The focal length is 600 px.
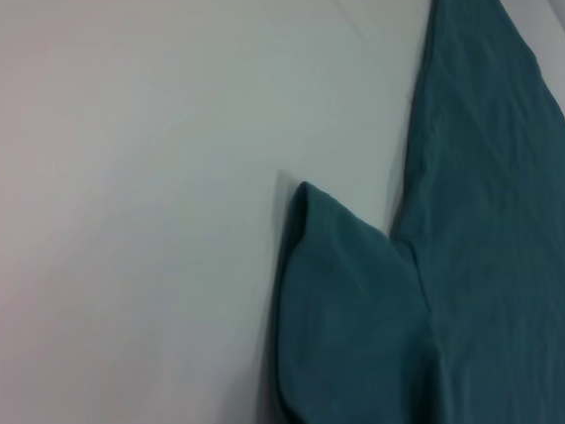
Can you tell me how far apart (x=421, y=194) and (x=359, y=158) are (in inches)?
2.21

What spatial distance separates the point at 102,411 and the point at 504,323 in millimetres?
284

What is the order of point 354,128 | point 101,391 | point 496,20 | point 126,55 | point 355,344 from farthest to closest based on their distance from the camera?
point 496,20 > point 354,128 > point 355,344 > point 126,55 > point 101,391

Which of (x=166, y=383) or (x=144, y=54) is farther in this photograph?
(x=144, y=54)

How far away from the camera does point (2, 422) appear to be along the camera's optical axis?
0.14 m

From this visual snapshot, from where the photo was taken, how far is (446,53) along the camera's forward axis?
0.45 m

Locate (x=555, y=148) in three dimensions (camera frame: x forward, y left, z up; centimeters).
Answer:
(61.5, -27.6, 6.4)

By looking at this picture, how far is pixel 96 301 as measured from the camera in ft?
0.55

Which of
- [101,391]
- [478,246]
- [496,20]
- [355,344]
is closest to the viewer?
[101,391]

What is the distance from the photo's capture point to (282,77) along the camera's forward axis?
276 millimetres

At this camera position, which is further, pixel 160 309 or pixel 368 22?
pixel 368 22

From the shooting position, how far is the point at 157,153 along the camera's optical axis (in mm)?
203

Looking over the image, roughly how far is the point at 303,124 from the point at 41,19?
0.13m

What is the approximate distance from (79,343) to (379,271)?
0.16m

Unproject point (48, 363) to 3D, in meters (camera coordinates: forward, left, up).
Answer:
(0.151, 0.058, -0.038)

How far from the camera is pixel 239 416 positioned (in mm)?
192

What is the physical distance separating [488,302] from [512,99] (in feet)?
0.84

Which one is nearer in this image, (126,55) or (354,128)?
(126,55)

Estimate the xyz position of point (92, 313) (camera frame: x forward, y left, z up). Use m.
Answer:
(0.165, 0.052, -0.028)

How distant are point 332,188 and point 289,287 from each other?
0.214 feet

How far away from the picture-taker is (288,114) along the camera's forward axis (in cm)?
27.0

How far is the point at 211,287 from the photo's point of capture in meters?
0.20

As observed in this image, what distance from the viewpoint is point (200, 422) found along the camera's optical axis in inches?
7.08
